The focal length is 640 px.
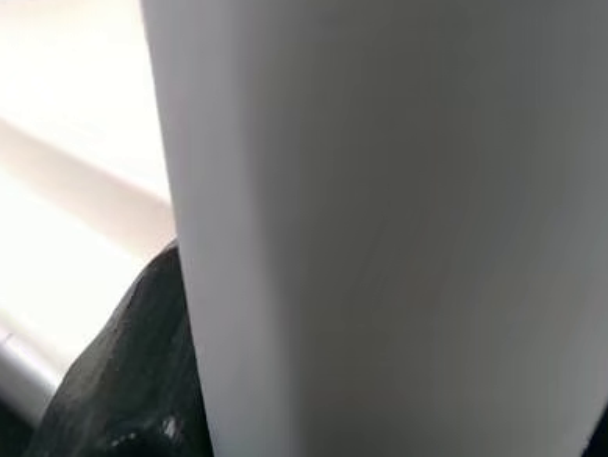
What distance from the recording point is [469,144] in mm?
47

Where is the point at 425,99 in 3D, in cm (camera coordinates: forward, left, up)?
(4.5, -0.9, 0.9)

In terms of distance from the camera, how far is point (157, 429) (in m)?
0.057

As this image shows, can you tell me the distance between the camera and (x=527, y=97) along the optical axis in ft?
0.147

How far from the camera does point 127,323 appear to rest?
6.6cm

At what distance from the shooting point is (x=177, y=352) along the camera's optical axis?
62mm

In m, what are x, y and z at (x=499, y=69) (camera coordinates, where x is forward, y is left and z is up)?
(0.044, -0.014, 0.011)

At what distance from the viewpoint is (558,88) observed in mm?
45

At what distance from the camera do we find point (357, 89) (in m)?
0.046

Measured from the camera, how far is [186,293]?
0.063 meters

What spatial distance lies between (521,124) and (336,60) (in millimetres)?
14

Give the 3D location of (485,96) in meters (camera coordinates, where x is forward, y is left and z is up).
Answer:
(0.045, -0.013, 0.010)

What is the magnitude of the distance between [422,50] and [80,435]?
0.146 ft

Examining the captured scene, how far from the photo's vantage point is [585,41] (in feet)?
0.141
